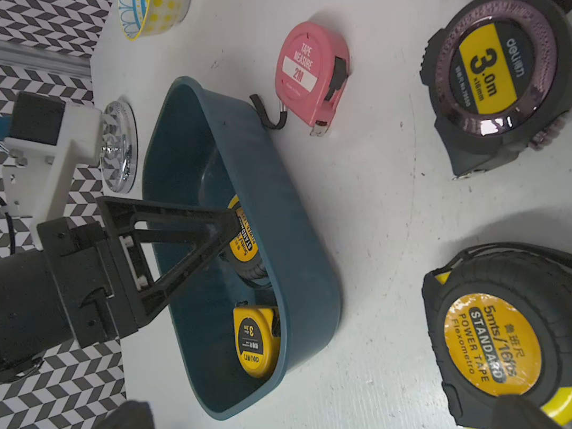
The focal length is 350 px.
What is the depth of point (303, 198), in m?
0.27
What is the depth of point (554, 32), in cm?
12.6
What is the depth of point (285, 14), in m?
0.28
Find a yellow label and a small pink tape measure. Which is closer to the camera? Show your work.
Yellow label: at (493, 344), depth ≈ 14.6 cm
Small pink tape measure: at (313, 64), depth ≈ 23.2 cm
Compare the depths: 14.6 < 23.2
Closer: yellow label
